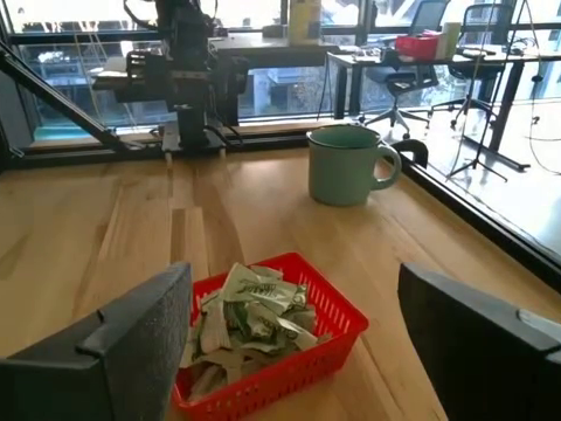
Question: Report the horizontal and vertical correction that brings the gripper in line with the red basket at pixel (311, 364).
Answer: Right by 0.023 m / down by 0.151 m.

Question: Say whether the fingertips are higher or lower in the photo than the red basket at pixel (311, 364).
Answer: Higher.

